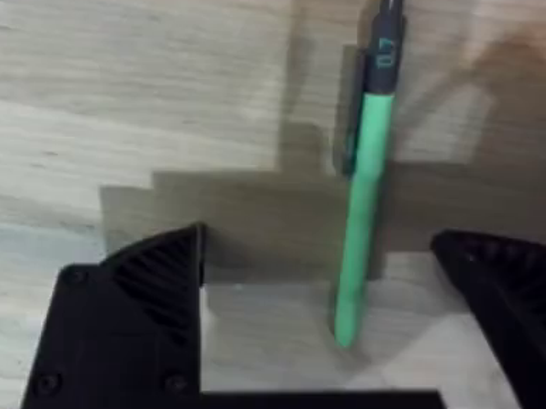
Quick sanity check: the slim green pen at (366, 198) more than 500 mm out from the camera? No
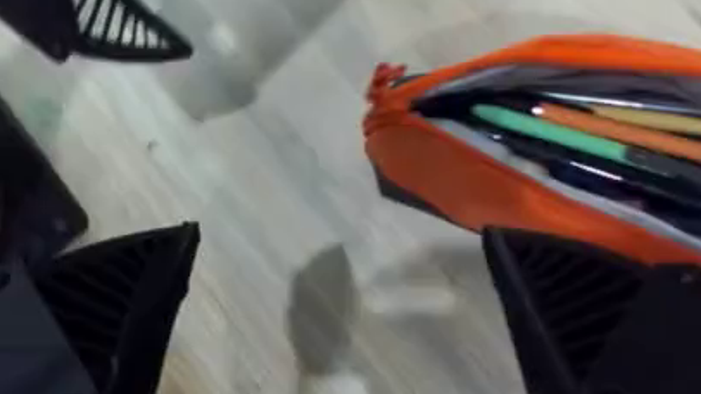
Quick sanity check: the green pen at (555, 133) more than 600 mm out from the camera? No
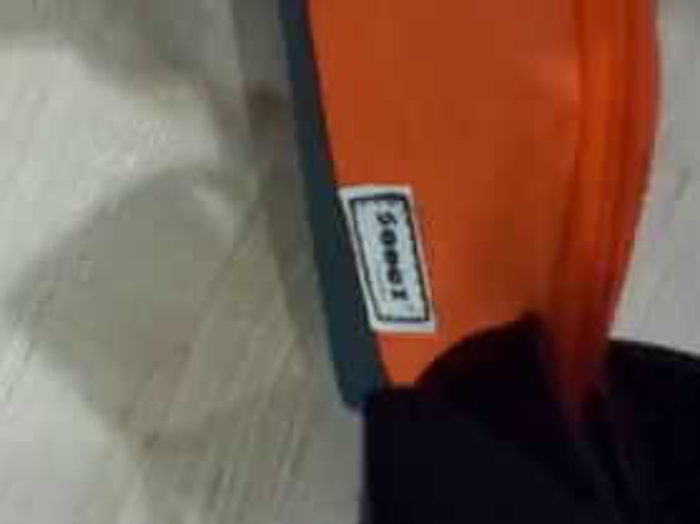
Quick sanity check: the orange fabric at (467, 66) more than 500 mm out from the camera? No
